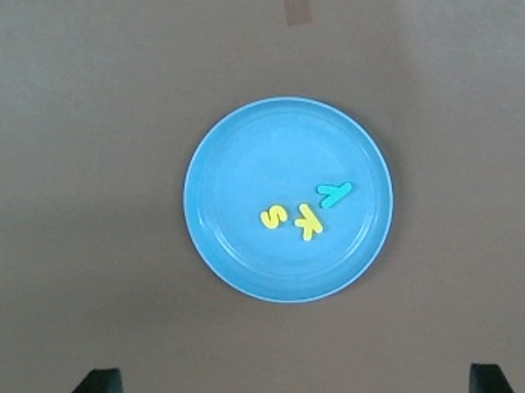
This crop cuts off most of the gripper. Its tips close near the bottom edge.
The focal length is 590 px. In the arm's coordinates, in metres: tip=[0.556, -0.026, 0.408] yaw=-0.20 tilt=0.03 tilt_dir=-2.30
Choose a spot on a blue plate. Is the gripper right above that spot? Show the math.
Blue plate: pixel (292, 156)
Spot straight below the gripper: (331, 174)
Error right in the image ≈ -0.037 m
Error up in the image ≈ 0.017 m
Image right, in the arm's axes = (cos(yaw), sin(yaw)) = (cos(-0.20), sin(-0.20)) = (0.980, -0.199)
Image up, in the arm's axes = (-sin(yaw), cos(yaw)) = (0.199, 0.980)
Move = error right × image right + error up × image up = -0.037 × (0.980, -0.199) + 0.017 × (0.199, 0.980) = (-0.033, 0.024) m
New position = tip + move = (0.556, -0.026) + (-0.033, 0.024) = (0.523, -0.002) m
Distance to move = √((-0.033)² + 0.024²) = 0.041 m
Lined up (within 0.02 m)? 0.041 ≥ 0.02, so no
